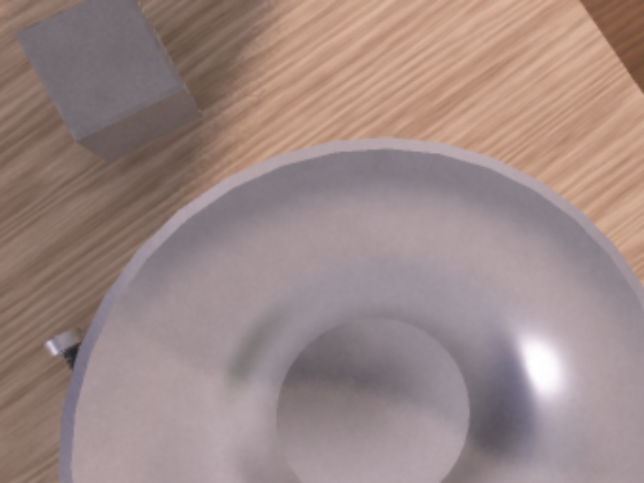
From the camera, how far is the bolt seen at x=65, y=345? (Unit: cm) Answer in JSON. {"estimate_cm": 21.9}
Need depth of the cube seen at x=108, y=74 from the camera. (Unit: cm) Answer in JSON. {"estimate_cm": 20.3}
From this vantage point, how far off is the bowl seen at x=370, y=446? (Unit: cm) Answer in JSON. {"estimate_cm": 22.5}
Using depth, how far is the cube seen at x=108, y=74 from the bowl seen at x=370, y=446? (Unit: cm) Answer in JSON. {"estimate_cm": 13.9}
How far away from the viewer does the spot at pixel x=345, y=209 sit? (Unit: cm) Answer in JSON. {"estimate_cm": 20.7}
the depth at the spot at pixel x=427, y=148? (Unit: cm) Answer in JSON. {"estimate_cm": 17.9}
